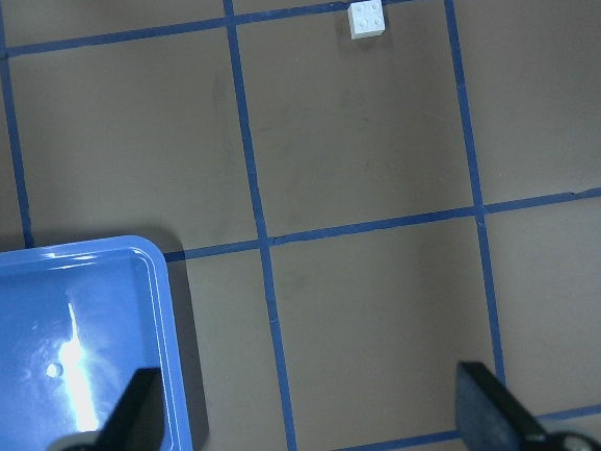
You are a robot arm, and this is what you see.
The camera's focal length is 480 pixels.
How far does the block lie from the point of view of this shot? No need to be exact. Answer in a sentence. In camera coordinates, the block has a depth of 50 cm.
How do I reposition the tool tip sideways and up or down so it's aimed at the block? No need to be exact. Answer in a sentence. To line the gripper up with the block, it should move 9 cm to the right and 21 cm up.
